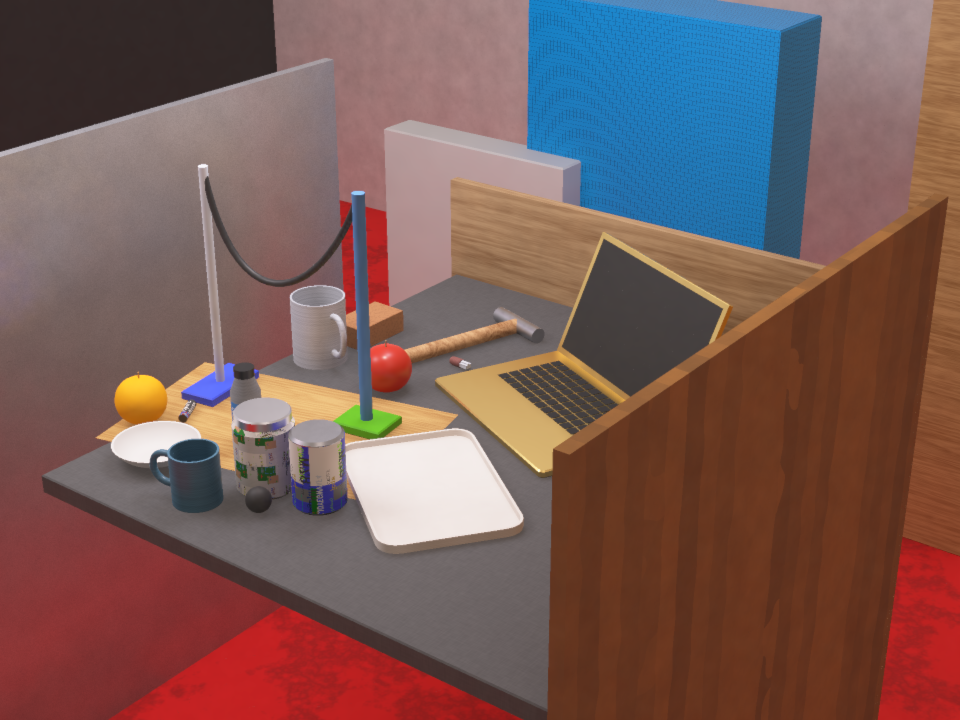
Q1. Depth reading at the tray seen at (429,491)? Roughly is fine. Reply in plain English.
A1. The tray seen at (429,491) sits 7 feet from the camera.

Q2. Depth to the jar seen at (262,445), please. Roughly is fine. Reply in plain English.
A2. Looking through the camera, the jar seen at (262,445) is about 7 feet away.

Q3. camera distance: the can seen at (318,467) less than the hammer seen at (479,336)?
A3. yes

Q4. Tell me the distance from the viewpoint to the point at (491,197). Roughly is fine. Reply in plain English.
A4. As far as I can tell, the point at (491,197) is 9 feet from the camera.

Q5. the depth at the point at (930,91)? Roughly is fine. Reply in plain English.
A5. From the viewpoint of this photo, the point at (930,91) is 10 feet away.

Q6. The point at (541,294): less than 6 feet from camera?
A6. no

